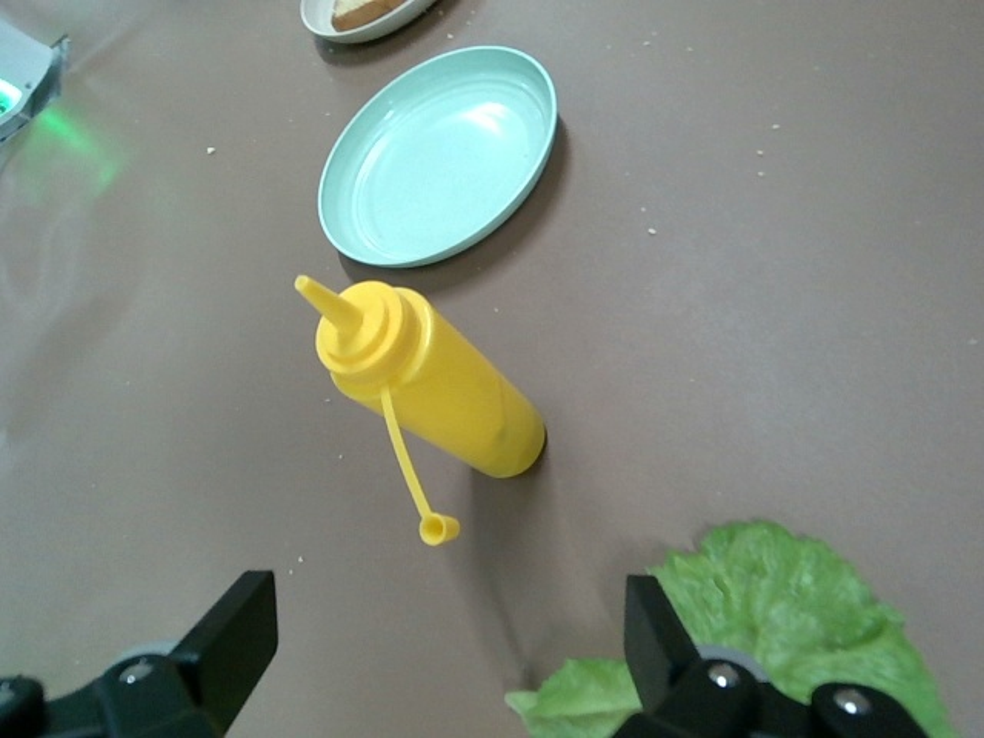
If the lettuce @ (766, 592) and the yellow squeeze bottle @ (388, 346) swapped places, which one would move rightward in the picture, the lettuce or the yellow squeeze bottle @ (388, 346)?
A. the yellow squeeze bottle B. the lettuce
A.
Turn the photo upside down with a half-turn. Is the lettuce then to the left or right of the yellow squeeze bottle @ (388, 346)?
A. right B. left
B.
